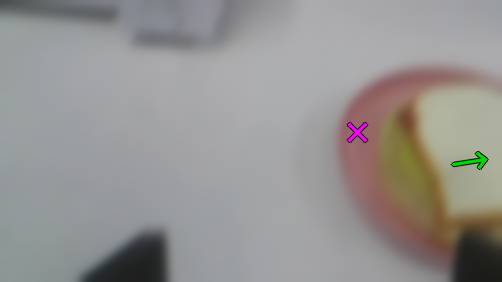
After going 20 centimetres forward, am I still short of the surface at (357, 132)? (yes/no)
yes
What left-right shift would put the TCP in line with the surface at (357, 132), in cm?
right by 4.8
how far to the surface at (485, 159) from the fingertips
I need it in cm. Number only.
30.4
